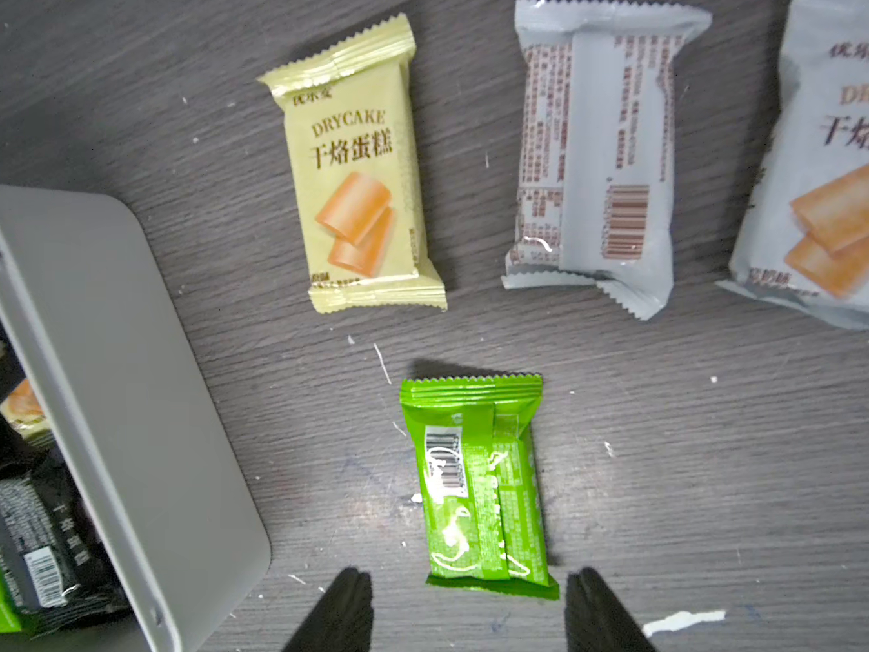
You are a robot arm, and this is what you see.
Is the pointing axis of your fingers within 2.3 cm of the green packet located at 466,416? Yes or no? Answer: yes
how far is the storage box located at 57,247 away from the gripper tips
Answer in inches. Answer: 7.3 in
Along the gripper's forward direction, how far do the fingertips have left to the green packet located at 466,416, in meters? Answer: 0.072 m
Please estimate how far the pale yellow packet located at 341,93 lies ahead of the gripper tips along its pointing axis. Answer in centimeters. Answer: 10.2 cm
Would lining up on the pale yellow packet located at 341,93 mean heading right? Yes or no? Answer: no
